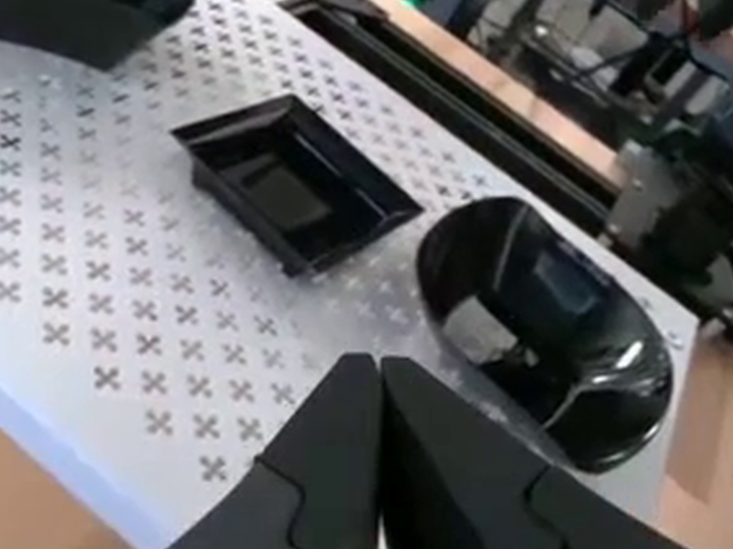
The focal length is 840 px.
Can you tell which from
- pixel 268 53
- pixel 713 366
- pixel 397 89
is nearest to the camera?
pixel 268 53

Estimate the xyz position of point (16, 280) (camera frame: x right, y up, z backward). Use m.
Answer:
(-0.083, -0.002, -0.194)

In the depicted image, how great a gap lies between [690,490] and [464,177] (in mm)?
300

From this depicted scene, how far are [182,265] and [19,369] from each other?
0.191 ft

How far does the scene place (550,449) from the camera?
0.238 metres

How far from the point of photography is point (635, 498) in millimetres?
247

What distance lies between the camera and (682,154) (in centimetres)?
68.1

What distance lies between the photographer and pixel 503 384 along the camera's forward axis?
241 mm

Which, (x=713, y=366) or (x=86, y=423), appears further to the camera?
(x=713, y=366)

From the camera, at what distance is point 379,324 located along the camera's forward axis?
0.248 metres

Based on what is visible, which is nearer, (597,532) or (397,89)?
(597,532)

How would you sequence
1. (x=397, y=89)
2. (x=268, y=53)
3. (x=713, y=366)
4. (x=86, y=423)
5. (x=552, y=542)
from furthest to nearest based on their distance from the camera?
(x=397, y=89)
(x=713, y=366)
(x=268, y=53)
(x=86, y=423)
(x=552, y=542)

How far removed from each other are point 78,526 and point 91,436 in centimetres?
16.7

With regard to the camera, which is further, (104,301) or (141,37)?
(141,37)

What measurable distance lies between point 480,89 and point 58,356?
60.5 cm

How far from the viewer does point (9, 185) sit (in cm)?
21.4

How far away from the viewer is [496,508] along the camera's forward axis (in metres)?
0.068

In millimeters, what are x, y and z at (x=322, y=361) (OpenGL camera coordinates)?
(-12, -23, -226)

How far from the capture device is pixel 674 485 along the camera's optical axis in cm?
52.4

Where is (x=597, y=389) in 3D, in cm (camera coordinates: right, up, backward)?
(6.4, -3.2, -23.9)

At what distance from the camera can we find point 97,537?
0.322m

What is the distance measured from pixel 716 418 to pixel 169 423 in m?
0.504

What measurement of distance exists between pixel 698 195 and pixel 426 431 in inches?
25.18
